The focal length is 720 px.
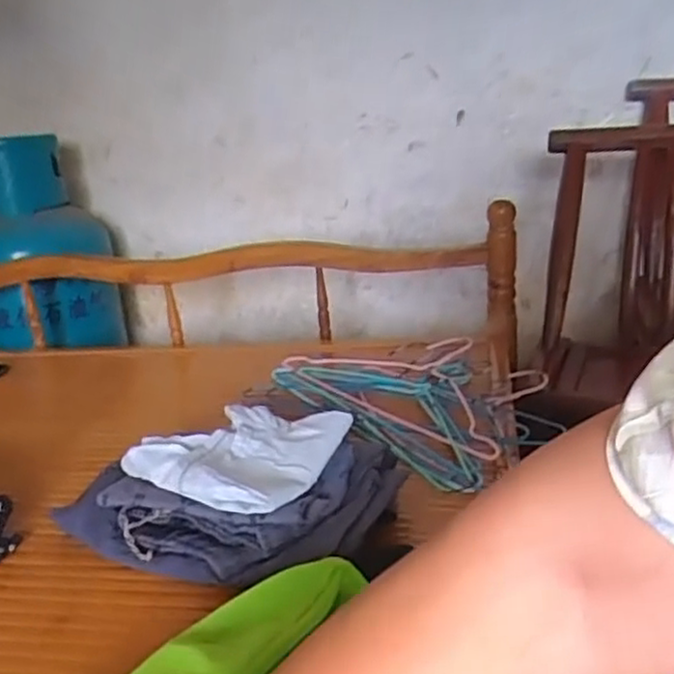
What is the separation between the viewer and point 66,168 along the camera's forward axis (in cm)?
162.4

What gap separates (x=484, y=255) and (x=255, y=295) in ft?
2.289

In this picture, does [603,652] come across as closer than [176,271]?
Yes

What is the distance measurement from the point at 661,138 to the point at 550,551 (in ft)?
3.620

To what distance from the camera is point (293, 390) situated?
101.3 centimetres

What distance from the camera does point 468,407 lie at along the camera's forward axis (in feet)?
2.964

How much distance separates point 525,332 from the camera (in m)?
1.677

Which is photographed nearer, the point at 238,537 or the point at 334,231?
the point at 238,537

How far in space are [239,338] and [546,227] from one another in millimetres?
774

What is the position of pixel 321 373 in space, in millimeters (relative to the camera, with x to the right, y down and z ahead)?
(-23, 53, 1051)

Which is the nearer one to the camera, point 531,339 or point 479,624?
point 479,624

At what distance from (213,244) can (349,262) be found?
76.5 centimetres

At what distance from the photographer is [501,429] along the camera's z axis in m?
0.846

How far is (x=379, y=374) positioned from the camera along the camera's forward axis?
1018mm

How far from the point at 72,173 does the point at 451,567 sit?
5.112 feet

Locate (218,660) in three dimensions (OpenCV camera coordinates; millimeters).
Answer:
(-75, 205, 455)

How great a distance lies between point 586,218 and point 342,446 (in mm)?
967

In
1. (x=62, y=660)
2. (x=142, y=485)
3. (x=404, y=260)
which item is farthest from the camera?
(x=404, y=260)

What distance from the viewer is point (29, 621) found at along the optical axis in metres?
0.620

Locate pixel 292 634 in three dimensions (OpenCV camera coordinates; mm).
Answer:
(-31, 203, 491)

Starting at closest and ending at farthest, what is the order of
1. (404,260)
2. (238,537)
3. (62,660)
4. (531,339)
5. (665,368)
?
(665,368) < (62,660) < (238,537) < (404,260) < (531,339)

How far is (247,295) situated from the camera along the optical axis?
170.4 centimetres

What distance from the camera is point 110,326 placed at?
5.138 ft
